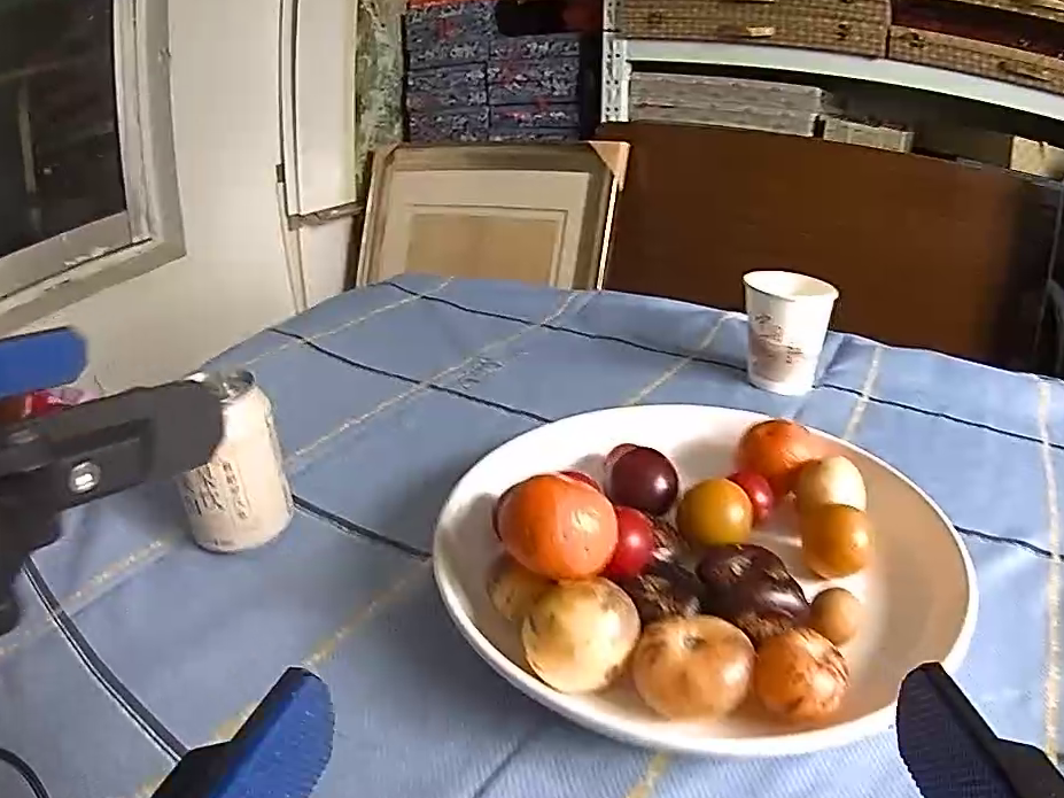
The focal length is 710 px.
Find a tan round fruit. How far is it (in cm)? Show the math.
Position in the image: (692, 667)
Opposite edges: (631, 669), (753, 664)
Apparent size = √((753 - 631)² + (669 - 664)²) = 122 px
True size ≈ 4.5 cm
Depth = focal length · true size / apparent size = 710 · 4.5 / 122 = 26.2 cm
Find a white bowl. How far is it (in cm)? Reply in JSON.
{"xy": [915, 590], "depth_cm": 32.4}
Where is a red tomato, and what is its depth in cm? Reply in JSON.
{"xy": [750, 481], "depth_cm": 37.3}
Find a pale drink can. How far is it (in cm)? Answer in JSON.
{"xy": [240, 502], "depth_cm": 34.1}
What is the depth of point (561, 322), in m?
0.674
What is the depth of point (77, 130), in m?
0.981
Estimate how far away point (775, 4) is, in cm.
109.6
